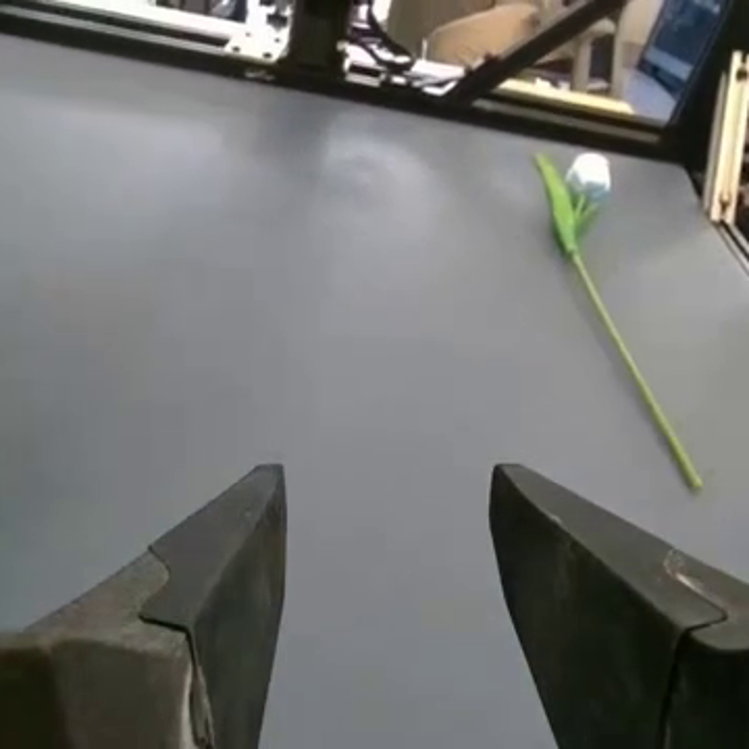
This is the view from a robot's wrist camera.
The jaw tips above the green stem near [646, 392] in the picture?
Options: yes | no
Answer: no
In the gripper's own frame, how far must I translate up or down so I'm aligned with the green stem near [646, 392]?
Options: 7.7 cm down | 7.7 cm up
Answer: 7.7 cm down
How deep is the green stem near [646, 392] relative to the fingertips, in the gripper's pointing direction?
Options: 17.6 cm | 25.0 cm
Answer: 25.0 cm
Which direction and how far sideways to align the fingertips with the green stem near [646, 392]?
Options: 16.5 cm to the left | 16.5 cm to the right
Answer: 16.5 cm to the right
